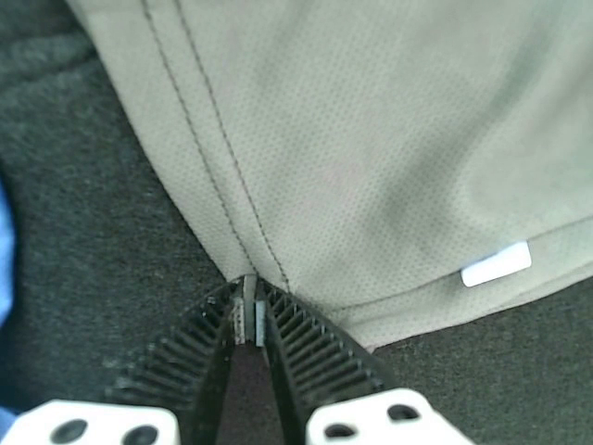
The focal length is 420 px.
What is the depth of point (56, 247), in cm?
14.4
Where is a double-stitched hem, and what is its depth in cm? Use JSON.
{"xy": [213, 158], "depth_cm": 14.9}
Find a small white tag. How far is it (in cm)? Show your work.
Location: (497, 263)
Edge pixels: (462, 277), (529, 252)
Span in the image = sqrt((529 - 462)^2 + (277 - 252)^2) = 72 px
True span ≈ 2.8 cm
Depth = focal length * true span / span in the image = 420 * 2.8 / 72 = 16.3 cm
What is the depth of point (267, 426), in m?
0.167
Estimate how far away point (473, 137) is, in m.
0.151
